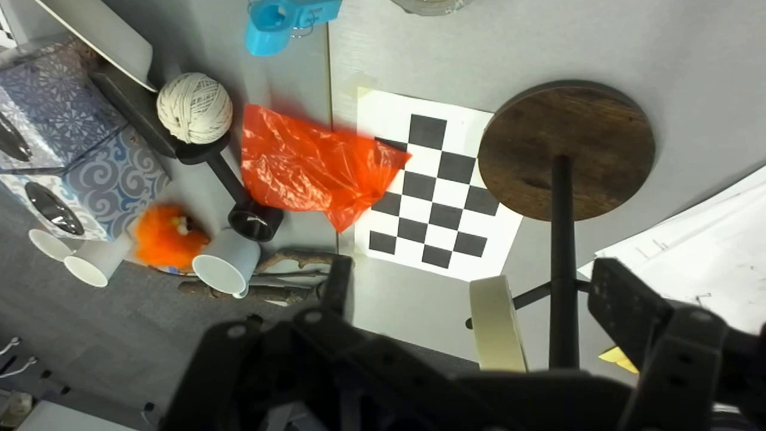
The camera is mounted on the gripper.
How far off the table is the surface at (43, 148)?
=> 5.0 inches
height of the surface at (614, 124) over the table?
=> 0.6 inches
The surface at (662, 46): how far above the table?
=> 0.0 inches
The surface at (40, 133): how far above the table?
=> 4.9 inches
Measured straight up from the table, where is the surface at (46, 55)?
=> 2.3 inches
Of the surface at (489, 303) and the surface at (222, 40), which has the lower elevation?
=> the surface at (222, 40)
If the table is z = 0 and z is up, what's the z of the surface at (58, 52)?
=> 1.8 inches
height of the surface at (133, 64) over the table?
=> 2.4 inches
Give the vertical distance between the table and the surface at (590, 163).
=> 0.6 inches
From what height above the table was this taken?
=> 16.7 inches
